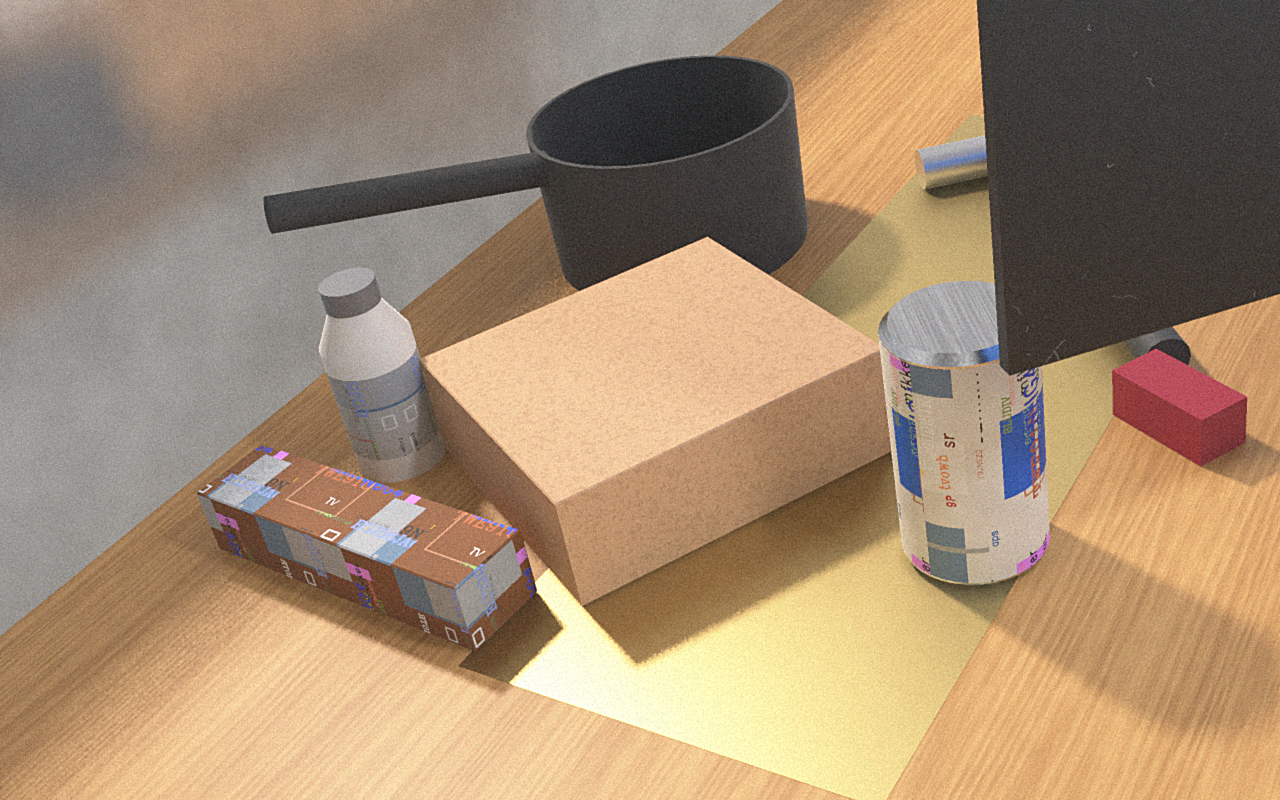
> Is the camera more than 0.5 meters away from the pot at 632,200?
yes
> I need to know which of point 681,143 and the bottle at 377,379 is farther from the camera.
The more distant is point 681,143.
> Estimate how far from the lens the box at 371,544 is.
It's about 0.712 meters away.
